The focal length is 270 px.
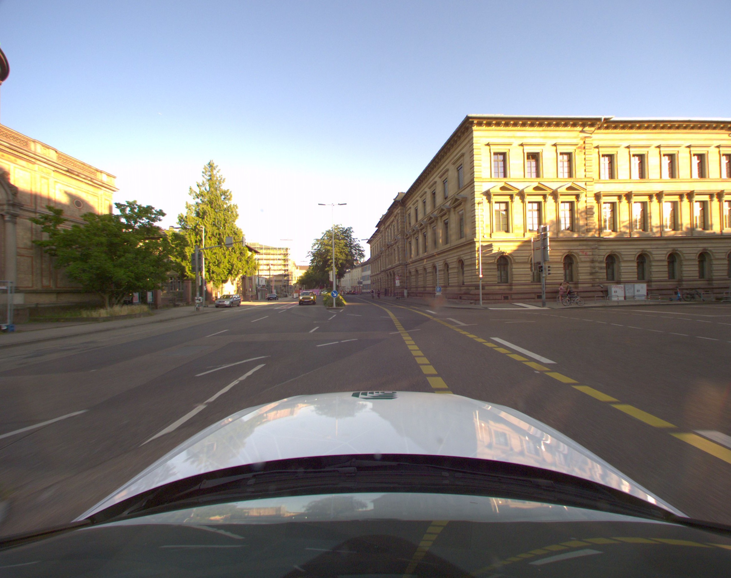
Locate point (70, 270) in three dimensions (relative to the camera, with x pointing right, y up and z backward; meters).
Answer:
(-18.38, 1.03, -16.74)

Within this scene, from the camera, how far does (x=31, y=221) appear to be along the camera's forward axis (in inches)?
628

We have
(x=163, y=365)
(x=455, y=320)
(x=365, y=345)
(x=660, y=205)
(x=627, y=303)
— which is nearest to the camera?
(x=163, y=365)

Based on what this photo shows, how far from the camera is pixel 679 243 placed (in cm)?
2563

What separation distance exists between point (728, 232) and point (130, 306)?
5363 centimetres

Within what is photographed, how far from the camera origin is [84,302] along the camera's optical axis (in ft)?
62.0

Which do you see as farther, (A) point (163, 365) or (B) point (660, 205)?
(B) point (660, 205)

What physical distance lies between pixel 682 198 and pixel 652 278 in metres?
8.03

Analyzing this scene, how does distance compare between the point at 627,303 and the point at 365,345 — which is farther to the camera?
the point at 627,303

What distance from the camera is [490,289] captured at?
24341 mm

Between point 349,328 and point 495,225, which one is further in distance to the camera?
point 495,225

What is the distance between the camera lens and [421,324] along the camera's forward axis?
1196cm

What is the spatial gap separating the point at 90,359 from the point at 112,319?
12496mm

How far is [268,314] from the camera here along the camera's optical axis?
1892 centimetres

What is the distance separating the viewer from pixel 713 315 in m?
13.0

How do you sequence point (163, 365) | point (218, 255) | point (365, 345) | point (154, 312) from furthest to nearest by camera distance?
point (218, 255) → point (154, 312) → point (365, 345) → point (163, 365)

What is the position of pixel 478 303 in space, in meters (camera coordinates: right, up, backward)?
(9.25, -1.36, -23.47)

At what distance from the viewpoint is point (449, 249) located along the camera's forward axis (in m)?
29.4

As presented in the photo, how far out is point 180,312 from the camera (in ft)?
75.9

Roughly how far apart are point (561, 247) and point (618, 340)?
66.7 feet

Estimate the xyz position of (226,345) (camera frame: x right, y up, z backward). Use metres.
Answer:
(-4.27, -1.69, -8.07)

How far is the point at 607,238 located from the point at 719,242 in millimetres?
11331

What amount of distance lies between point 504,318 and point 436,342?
24.4ft
